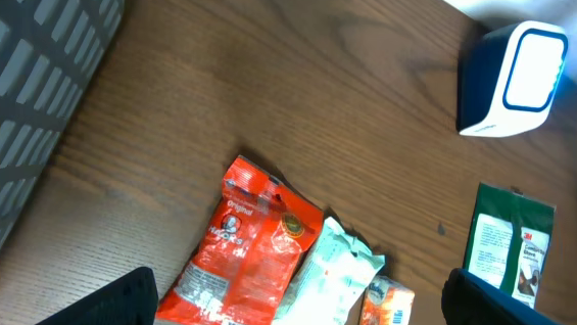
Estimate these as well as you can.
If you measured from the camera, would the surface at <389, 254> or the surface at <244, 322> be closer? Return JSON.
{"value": "surface at <244, 322>"}
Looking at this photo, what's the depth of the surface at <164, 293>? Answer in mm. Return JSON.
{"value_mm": 315}
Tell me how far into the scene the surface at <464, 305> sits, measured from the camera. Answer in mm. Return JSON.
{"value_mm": 82}
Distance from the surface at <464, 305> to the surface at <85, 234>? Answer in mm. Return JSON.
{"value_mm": 314}
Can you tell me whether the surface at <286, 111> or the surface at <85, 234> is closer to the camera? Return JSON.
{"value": "surface at <85, 234>"}
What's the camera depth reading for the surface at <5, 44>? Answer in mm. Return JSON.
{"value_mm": 137}
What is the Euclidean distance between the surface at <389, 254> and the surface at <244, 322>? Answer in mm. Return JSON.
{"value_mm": 183}
